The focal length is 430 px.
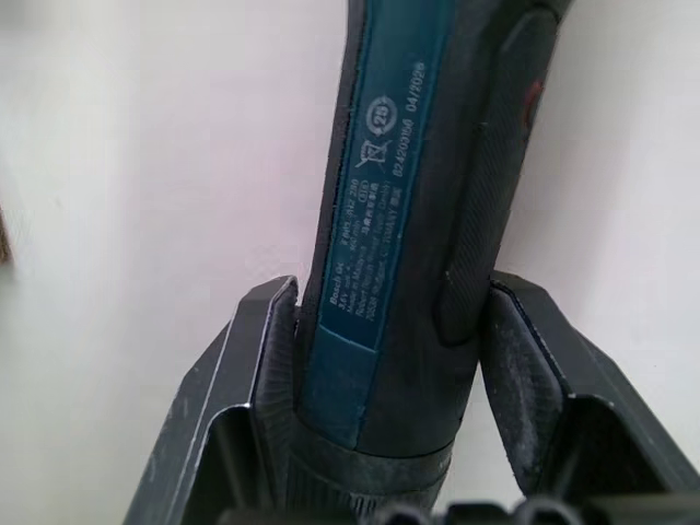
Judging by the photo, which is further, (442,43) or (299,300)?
(299,300)

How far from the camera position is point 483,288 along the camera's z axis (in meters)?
0.078

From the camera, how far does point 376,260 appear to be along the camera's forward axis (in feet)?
0.241

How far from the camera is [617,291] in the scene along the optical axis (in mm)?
99

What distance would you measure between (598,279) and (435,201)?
55mm

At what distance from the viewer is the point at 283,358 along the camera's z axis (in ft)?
0.251

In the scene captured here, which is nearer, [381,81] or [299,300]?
[381,81]

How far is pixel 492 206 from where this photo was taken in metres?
0.072

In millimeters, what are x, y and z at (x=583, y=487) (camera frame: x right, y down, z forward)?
(34, 34, 62)

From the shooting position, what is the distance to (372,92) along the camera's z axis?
68 mm

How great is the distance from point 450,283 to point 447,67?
34 mm

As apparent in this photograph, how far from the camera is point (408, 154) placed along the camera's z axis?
67 mm

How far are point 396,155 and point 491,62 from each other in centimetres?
1.9

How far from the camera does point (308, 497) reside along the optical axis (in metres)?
0.092

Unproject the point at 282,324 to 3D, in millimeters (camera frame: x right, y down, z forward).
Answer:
(-12, 12, 79)

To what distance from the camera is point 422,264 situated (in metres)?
0.072

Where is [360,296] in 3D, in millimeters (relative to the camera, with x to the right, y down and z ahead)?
(2, 7, 76)

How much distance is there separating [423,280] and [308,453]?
4.6cm

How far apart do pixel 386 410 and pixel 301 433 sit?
0.81 inches
